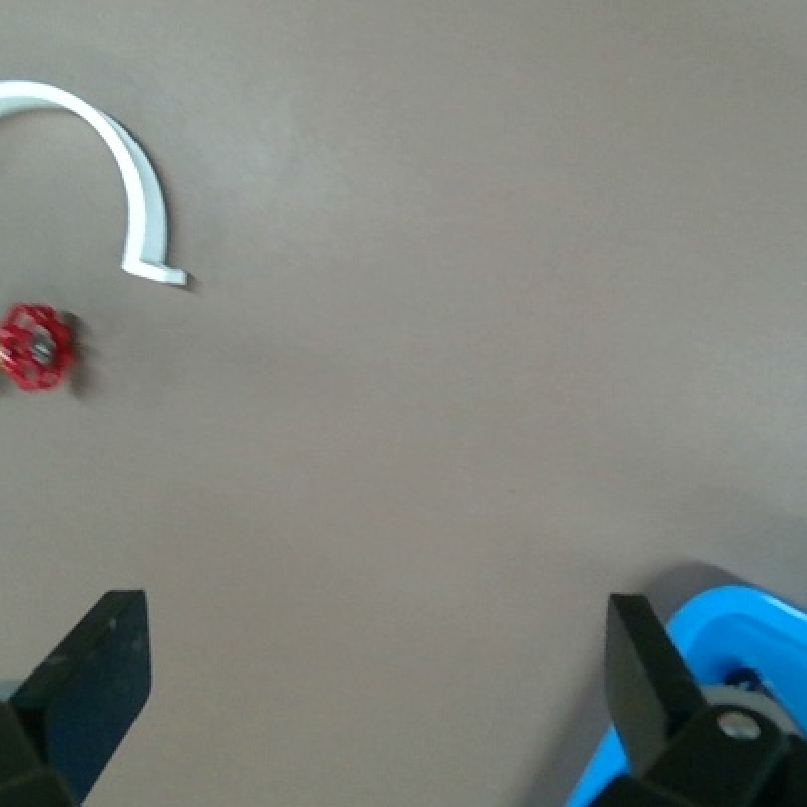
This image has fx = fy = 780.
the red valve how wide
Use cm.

4.5 centimeters

